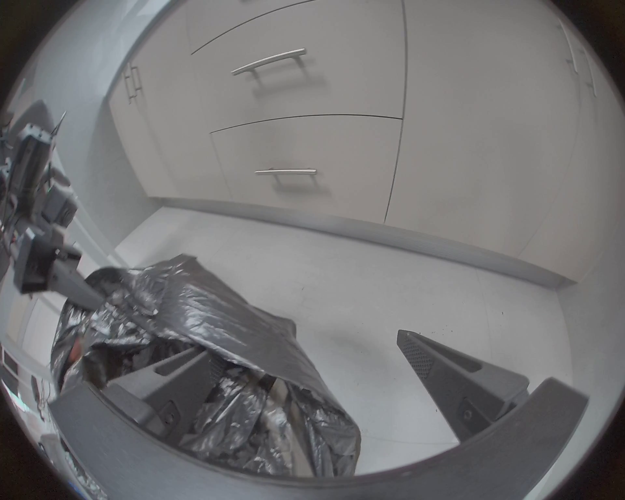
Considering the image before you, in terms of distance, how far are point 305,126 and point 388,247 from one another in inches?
14.65

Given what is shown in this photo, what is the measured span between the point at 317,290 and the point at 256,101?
42.9 centimetres

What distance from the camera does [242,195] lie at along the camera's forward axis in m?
0.455

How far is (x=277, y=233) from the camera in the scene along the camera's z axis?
1.760ft

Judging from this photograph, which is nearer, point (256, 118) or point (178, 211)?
point (256, 118)

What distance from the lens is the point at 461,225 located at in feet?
0.900

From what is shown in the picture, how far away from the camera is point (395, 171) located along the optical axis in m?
0.271

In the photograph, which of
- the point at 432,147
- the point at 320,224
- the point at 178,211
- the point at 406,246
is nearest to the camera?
the point at 432,147

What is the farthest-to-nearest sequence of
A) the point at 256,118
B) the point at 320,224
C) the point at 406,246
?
1. the point at 320,224
2. the point at 406,246
3. the point at 256,118

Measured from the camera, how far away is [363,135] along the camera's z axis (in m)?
0.250

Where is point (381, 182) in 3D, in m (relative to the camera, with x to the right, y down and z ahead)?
(0.131, -0.129, 0.295)

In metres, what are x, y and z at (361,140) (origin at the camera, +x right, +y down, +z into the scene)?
(0.086, -0.191, 0.257)

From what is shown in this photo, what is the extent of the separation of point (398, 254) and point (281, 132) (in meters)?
0.419

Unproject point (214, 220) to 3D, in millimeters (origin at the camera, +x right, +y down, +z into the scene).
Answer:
(-406, -121, 632)

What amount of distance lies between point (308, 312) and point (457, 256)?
423mm

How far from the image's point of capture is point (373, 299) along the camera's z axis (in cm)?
35.2

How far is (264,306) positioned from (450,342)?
41.0cm

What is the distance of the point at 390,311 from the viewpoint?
32.7 cm

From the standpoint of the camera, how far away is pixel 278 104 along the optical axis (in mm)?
257

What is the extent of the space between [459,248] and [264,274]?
0.510m

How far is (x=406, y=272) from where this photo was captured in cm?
39.4

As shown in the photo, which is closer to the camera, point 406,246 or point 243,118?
point 243,118

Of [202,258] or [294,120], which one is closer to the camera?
[294,120]
